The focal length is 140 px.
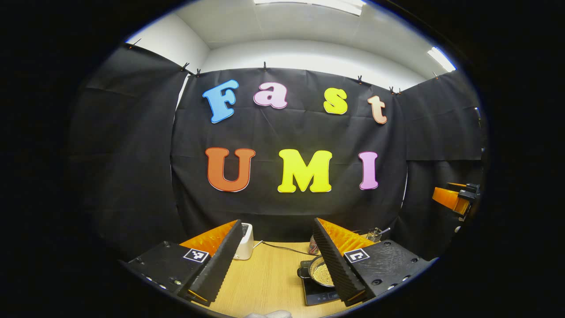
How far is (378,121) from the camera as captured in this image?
926 mm

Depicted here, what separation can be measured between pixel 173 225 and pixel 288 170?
894 mm

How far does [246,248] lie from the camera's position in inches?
20.79

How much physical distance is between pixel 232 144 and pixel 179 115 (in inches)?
19.67

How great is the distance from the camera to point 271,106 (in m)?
0.902

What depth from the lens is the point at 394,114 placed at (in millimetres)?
878

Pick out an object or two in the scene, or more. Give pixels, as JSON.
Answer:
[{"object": "pot", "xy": [321, 272]}]

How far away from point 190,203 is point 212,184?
0.251 metres

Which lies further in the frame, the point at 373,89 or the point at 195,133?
the point at 373,89

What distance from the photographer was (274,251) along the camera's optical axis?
0.665m

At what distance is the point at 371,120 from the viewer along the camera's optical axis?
36.51 inches

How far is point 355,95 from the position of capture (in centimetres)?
96.6

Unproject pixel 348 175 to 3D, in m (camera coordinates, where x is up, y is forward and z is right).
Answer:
(-0.110, 0.881, 0.457)

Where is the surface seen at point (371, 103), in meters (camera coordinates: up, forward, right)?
(0.567, 0.949, 0.772)

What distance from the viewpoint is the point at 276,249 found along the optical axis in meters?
0.687

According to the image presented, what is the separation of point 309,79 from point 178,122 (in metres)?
1.057
